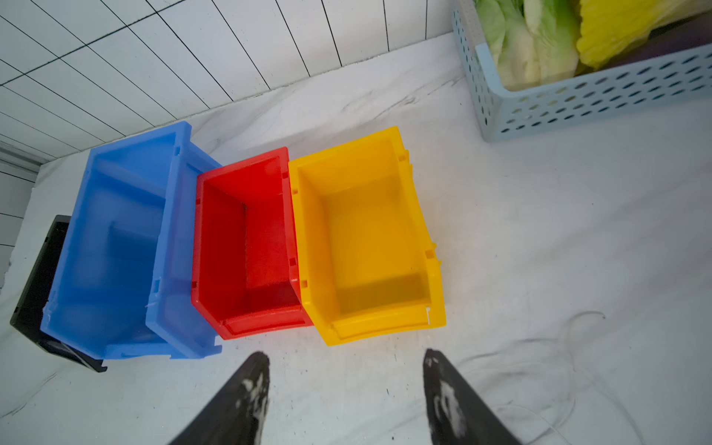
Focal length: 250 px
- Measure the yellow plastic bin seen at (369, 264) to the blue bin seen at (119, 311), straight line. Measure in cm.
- I'd say 32.3 cm.
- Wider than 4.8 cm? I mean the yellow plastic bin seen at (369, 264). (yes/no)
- Yes.
